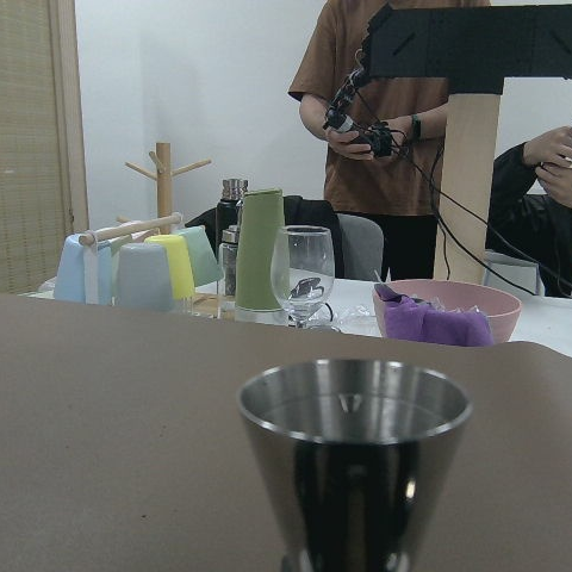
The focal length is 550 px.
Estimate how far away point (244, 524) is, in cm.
27.6
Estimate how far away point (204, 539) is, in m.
0.26
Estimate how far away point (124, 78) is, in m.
2.58
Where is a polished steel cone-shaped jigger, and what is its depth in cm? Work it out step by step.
Pixel: (370, 499)
Edge pixels: (259, 465), (448, 465)
Size in pixels = 448 − 259 = 189 px
Physical size ≈ 4.8 cm
Depth = focal length × physical size ÷ size in pixels = 550 × 4.8 ÷ 189 = 14.0 cm
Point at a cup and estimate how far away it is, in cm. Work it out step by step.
Pixel: (144, 288)
Edge pixels: (118, 274), (169, 278)
Size in pixels = √((169 − 118)² + (278 − 274)²) = 51 px
Physical size ≈ 6.2 cm
Depth = focal length × physical size ÷ size in pixels = 550 × 6.2 ÷ 51 = 66.9 cm
